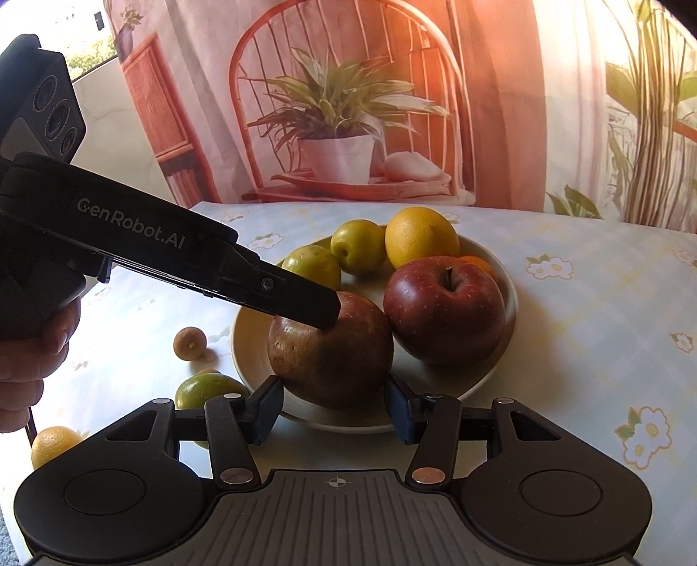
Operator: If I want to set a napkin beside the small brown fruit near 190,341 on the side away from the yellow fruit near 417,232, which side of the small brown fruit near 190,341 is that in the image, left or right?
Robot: left
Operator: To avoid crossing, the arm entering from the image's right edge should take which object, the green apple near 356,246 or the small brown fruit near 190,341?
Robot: the green apple
